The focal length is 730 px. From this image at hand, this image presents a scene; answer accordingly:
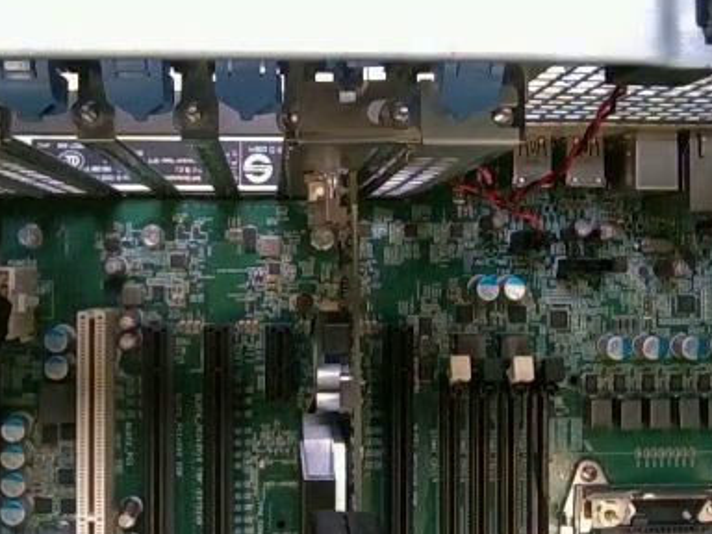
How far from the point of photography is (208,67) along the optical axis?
13.7 cm

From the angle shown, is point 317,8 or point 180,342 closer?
point 317,8

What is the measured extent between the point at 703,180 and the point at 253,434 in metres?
0.167

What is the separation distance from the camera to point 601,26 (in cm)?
10.6

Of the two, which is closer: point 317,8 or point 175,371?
point 317,8

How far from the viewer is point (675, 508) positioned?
26.6 cm

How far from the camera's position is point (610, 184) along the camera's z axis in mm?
252

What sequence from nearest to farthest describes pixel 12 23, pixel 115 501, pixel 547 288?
pixel 12 23, pixel 115 501, pixel 547 288

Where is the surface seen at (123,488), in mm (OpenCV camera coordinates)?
(-79, 76, 243)

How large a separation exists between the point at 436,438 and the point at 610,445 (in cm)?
6.2

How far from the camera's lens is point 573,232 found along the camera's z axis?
262mm

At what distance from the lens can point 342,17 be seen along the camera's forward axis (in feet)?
0.332

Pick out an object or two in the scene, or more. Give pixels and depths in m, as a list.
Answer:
- green motherboard [254,303]: 0.250 m

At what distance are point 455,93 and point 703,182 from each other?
13.6 centimetres

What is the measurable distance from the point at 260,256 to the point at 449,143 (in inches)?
4.64

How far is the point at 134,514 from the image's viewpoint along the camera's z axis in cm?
24.0

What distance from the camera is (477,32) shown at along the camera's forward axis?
104 mm

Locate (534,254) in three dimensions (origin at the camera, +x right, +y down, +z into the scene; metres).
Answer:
(0.062, -0.004, 0.262)
